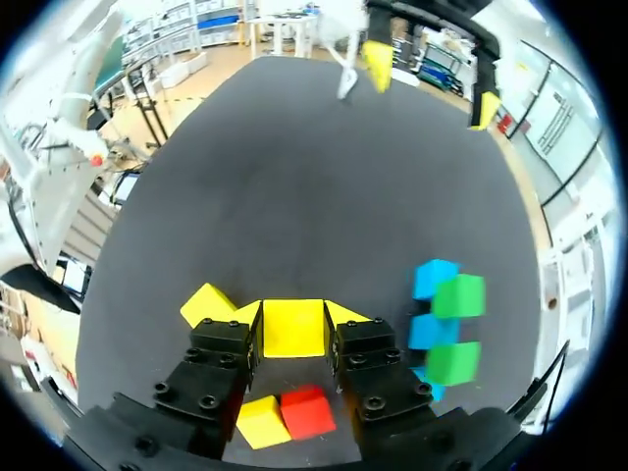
what depth is the spot at pixel 408,257 at
Roughly is fine. Close to 17 cm.
Between the yellow cube at 292,331 and the spot at pixel 464,257, which is nearer the lens? Looks like the yellow cube at 292,331.
Would you say the spot at pixel 417,199 lies more than 12 cm from where the camera is? Return a boolean. True
The spot at pixel 219,149: how much farther than the spot at pixel 289,307? Roughly is fine. Close to 11 cm.
Quick one: depth of the spot at pixel 251,114? Roughly is fine. Its depth is about 26 cm.
Let me know whether the spot at pixel 166,108 is farther from the camera than 94 cm. Return a boolean. True
In the actual world, the spot at pixel 408,257 is how far from the spot at pixel 289,307? Roughly is fine. Best guess: 12 cm.
distance from the yellow cube at 292,331 to the spot at pixel 464,257? Roughly is fine. I get 19 cm.
